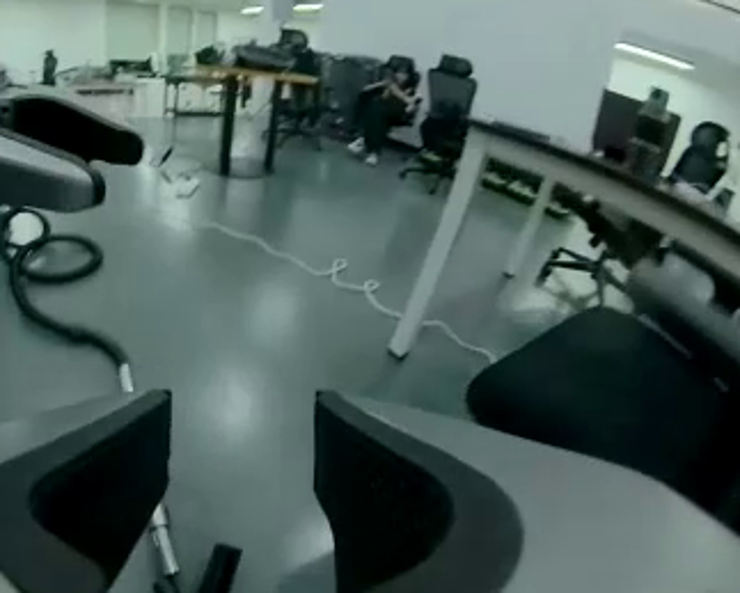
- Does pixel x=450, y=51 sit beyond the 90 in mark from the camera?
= yes
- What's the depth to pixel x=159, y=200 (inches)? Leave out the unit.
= 60.0
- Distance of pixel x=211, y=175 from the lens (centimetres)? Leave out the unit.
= 199.0
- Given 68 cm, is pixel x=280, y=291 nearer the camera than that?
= no
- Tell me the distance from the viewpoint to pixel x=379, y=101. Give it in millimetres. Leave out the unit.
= 3171
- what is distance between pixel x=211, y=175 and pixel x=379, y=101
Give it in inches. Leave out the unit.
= 78.5
